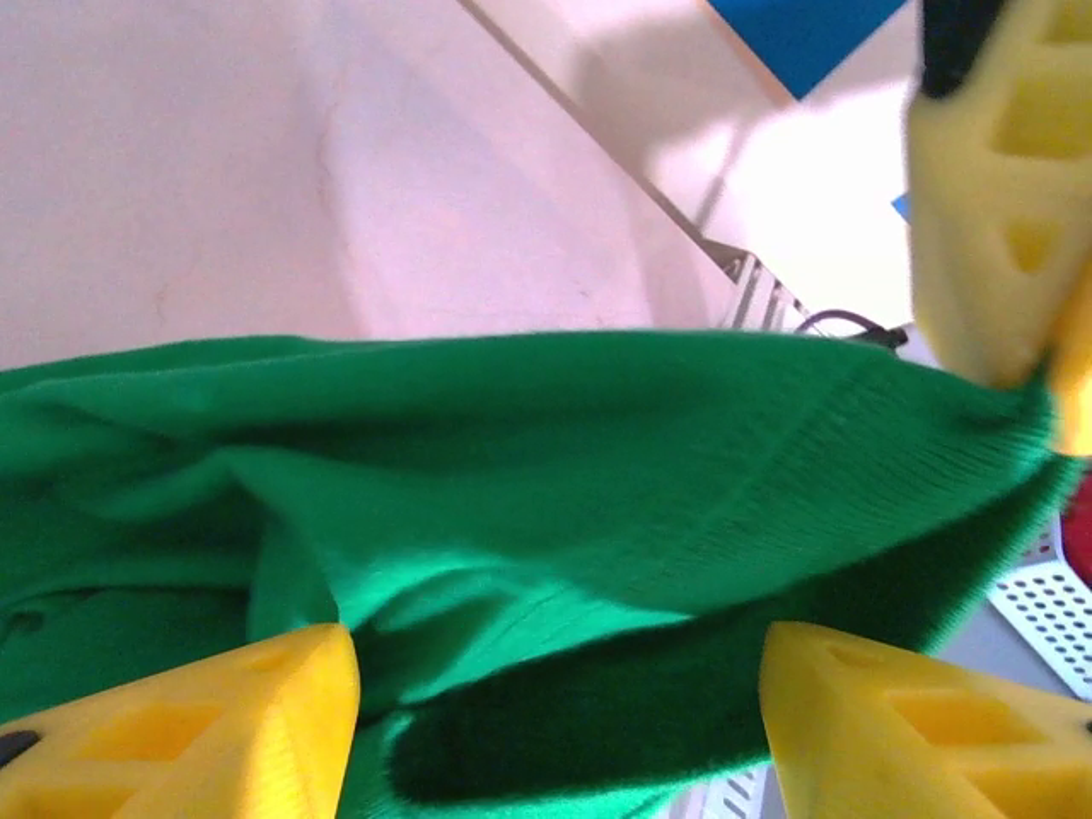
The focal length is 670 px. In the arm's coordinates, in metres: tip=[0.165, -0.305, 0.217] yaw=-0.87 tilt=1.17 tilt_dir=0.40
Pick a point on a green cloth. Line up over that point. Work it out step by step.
Green cloth: at (642, 533)
Going straight down, the gripper lands at: (227, 795)
Gap right in the picture ≈ -0.001 m
Gap up in the picture ≈ 0.010 m
Picture right, in the arm's axes = (cos(yaw), sin(yaw)) = (cos(-0.87), sin(-0.87)) = (0.645, -0.764)
Picture up, in the arm's axes = (-sin(yaw), cos(yaw)) = (0.764, 0.645)
Move = gap right × picture right + gap up × picture up = -0.001 × (0.645, -0.764) + 0.010 × (0.764, 0.645) = (0.007, 0.007) m
Goal = tip + move = (0.165, -0.305) + (0.007, 0.007) = (0.172, -0.298) m
Distance to move = √(0.007² + 0.007²) = 0.010 m
Lined up before the move (within 0.02 m)? 0.010 < 0.02, so yes
